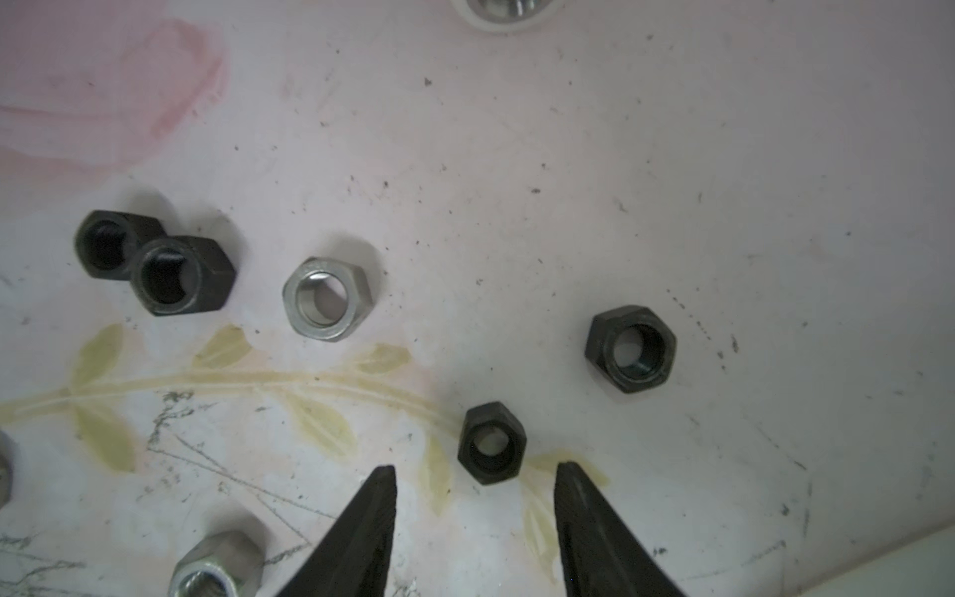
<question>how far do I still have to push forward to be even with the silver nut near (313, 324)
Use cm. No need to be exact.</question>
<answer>3cm.</answer>
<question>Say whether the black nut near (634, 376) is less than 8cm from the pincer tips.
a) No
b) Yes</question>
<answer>b) Yes</answer>
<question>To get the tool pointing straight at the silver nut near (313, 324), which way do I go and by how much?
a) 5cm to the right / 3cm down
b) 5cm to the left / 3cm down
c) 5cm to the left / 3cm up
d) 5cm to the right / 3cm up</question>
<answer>c) 5cm to the left / 3cm up</answer>
